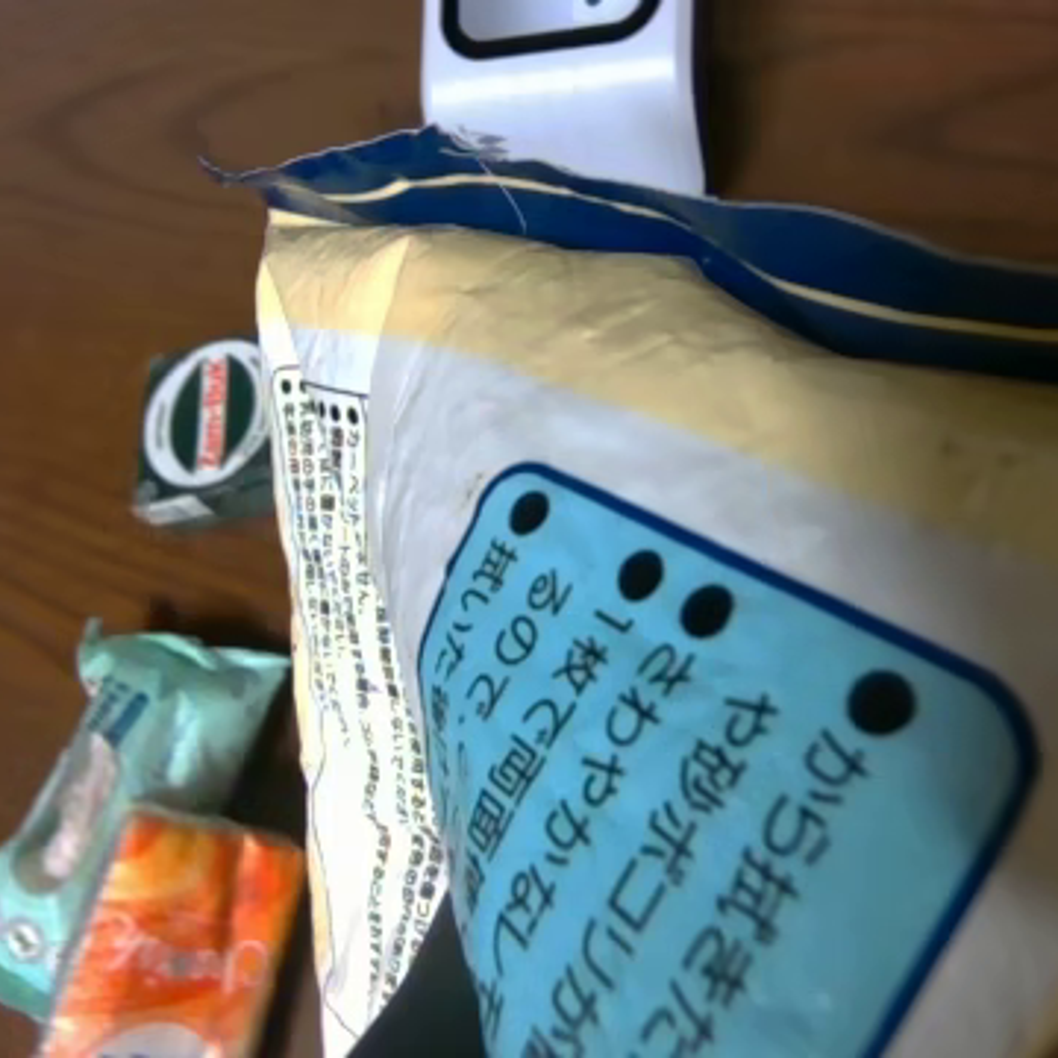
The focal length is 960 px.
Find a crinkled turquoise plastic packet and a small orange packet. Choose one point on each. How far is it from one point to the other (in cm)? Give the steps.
Crinkled turquoise plastic packet: pixel (183, 692), depth ≈ 28.6 cm
Small orange packet: pixel (171, 971), depth ≈ 25.0 cm
Gap in the image plane ≈ 6.8 cm
Depth gap = 28.6 - 25.0 = 3.6 cm
Straight-line distance = √(gap in the image plane² + depth gap²) = √(6.8² + 3.6²) = 7.7 cm
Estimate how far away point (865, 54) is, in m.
0.330
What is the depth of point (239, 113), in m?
0.412
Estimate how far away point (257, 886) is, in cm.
25.8
